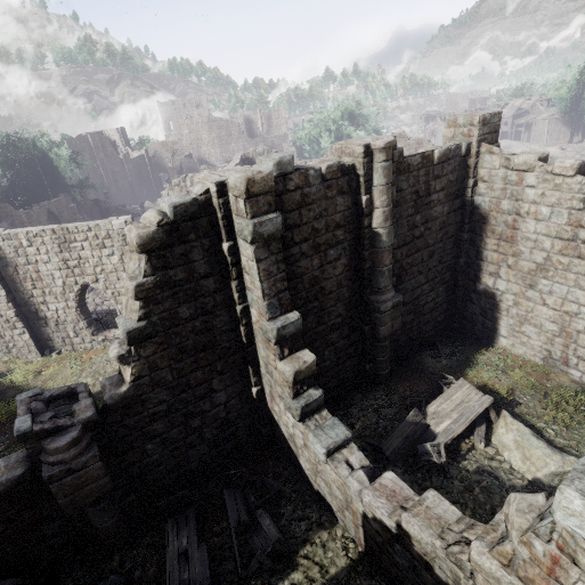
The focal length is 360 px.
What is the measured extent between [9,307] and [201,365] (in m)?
14.1

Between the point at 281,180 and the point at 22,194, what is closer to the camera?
the point at 281,180

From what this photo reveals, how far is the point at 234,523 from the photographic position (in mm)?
9166

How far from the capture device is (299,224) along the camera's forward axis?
383 inches

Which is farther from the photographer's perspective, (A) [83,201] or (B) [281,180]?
(A) [83,201]

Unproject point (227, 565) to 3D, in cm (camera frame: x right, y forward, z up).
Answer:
(-148, 851, -627)

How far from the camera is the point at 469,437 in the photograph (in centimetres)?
1061

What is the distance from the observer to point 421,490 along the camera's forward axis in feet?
30.8

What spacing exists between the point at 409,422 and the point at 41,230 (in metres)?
17.1

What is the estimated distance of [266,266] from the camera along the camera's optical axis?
825 cm

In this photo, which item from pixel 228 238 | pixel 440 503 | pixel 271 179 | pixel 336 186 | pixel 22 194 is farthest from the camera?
pixel 22 194

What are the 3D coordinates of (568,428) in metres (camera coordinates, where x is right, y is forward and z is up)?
(8.02, 10.35, -3.93)

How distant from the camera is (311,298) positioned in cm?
1083

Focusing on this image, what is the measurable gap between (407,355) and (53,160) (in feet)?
134

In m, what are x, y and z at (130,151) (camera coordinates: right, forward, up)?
(-31.62, 72.53, 27.81)

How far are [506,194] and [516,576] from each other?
1106cm

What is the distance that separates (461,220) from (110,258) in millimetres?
15303

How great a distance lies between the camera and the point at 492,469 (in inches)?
377

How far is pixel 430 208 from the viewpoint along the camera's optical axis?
1232cm

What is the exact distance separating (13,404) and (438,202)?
18925mm

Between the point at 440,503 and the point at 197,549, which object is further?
the point at 197,549

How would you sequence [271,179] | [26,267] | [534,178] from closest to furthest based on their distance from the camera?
[271,179]
[534,178]
[26,267]

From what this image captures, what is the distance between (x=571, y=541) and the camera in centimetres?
351
